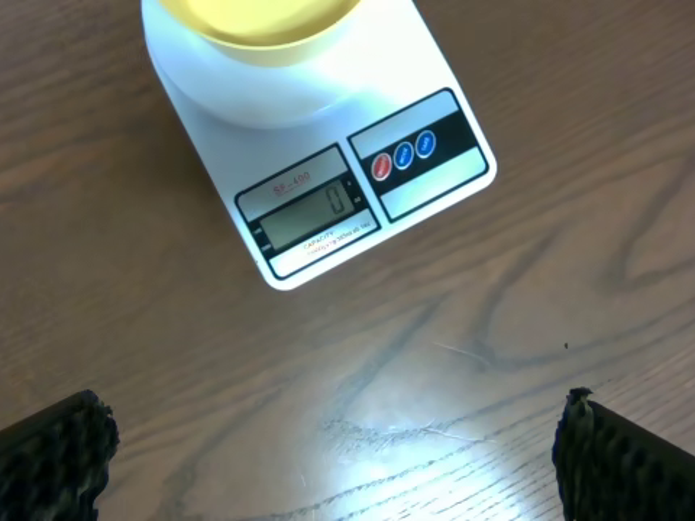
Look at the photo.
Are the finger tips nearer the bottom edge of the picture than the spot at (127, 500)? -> No.
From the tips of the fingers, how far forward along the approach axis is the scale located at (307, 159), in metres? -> About 0.196 m, forward only.
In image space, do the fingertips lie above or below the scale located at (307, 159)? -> The fingertips appear below the scale located at (307, 159) in the image.
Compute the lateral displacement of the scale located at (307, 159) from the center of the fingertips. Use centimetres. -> Looks like 1.8 cm left.
